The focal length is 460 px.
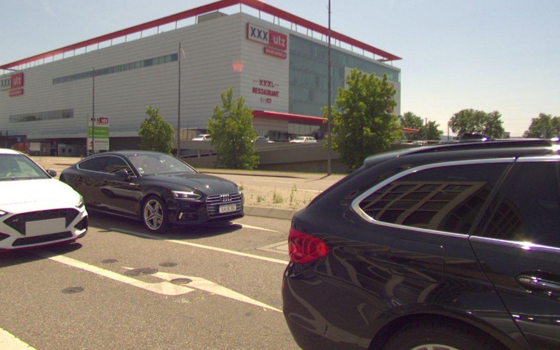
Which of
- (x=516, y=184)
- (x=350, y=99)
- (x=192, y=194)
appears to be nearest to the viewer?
(x=516, y=184)

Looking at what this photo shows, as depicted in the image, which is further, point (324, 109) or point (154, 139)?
point (154, 139)

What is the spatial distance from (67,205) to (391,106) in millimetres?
30134

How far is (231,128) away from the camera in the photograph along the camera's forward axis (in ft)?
137

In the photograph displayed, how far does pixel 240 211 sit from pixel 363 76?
1128 inches

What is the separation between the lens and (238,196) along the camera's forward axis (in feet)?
26.4

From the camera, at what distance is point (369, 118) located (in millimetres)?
34035

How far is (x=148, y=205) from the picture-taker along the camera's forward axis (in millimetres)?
7695

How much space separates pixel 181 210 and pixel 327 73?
2518cm

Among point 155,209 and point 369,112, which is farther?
point 369,112

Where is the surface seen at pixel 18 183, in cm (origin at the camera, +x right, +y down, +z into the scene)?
(-382, 14, 627)

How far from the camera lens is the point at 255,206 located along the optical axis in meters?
10.1

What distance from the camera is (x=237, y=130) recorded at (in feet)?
139

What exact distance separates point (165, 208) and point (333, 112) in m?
29.9

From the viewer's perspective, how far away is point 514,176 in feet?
7.16

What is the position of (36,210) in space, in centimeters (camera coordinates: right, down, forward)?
(-332, 49, 591)

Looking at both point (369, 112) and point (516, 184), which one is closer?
point (516, 184)

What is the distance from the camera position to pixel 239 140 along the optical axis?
42.0 meters

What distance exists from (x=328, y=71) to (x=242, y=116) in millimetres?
13373

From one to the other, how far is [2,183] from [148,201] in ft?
7.65

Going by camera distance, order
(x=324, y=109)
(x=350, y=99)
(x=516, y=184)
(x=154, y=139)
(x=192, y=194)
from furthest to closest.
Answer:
(x=154, y=139) > (x=324, y=109) > (x=350, y=99) > (x=192, y=194) > (x=516, y=184)

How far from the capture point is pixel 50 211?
6224mm

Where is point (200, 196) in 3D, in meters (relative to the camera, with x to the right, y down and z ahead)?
(-1.33, 0.35, 7.54)
